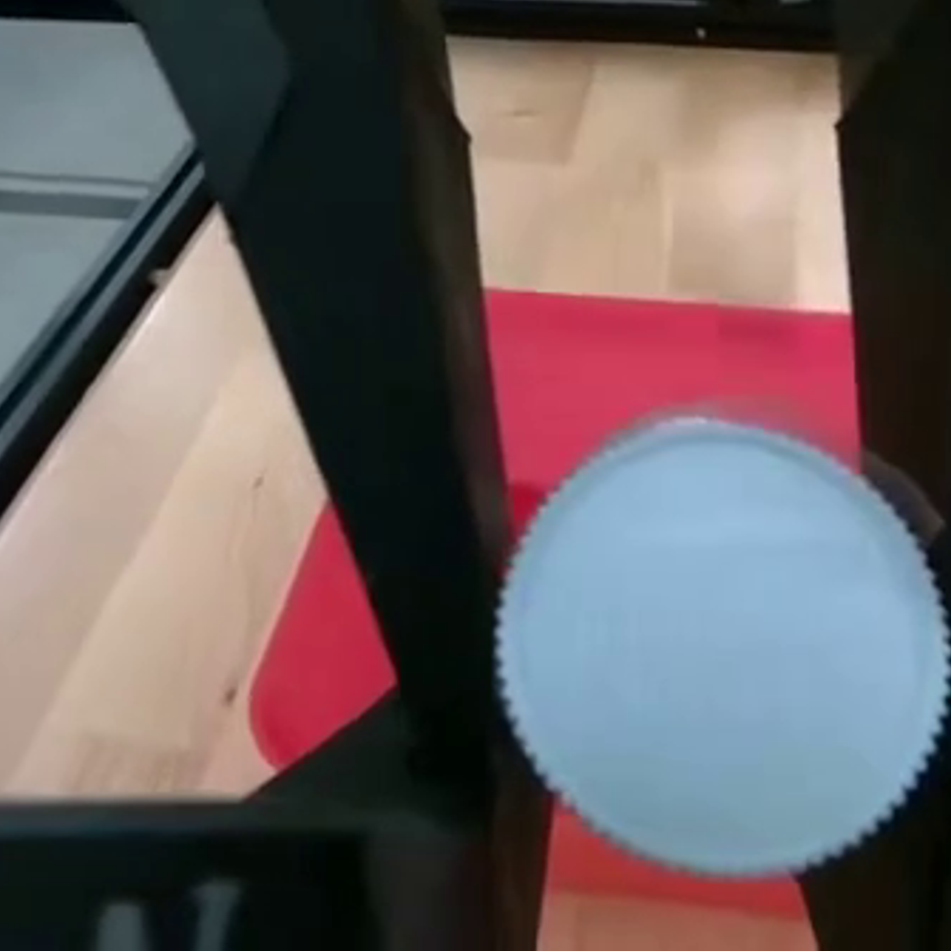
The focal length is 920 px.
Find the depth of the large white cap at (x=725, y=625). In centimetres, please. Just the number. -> 5.3
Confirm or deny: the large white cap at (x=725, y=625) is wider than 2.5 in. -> Nope
